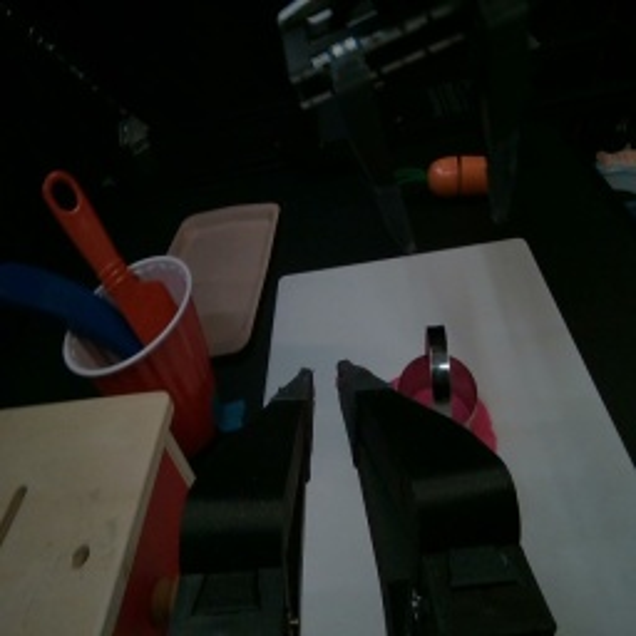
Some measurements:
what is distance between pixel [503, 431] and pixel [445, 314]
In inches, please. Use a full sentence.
Between pixel [503, 431] and pixel [445, 314], the distance is 4.0 inches.
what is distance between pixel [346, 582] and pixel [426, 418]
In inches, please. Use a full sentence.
Between pixel [346, 582] and pixel [426, 418], the distance is 7.3 inches.
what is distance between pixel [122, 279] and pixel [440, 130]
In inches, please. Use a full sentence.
Between pixel [122, 279] and pixel [440, 130], the distance is 18.0 inches.
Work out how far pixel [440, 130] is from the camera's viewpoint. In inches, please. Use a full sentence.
Pixel [440, 130] appears at a camera distance of 22.1 inches.
